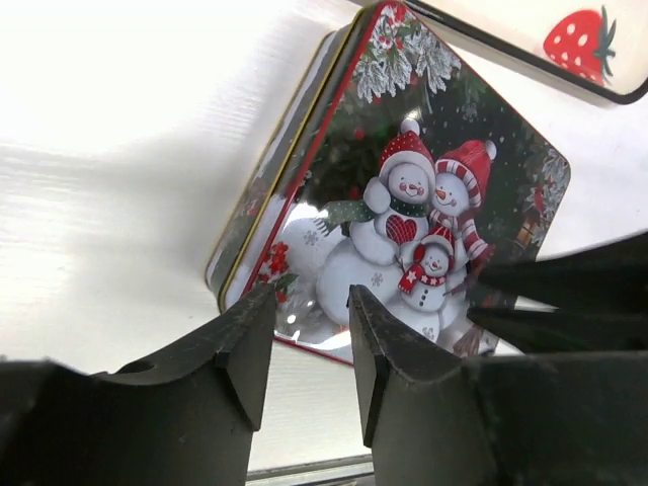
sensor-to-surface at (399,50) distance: 0.185 m.
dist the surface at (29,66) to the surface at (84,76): 0.021 m.
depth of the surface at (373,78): 0.181 m.
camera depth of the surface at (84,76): 0.182 m.
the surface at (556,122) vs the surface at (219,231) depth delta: 0.092 m.
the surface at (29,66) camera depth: 0.173 m.
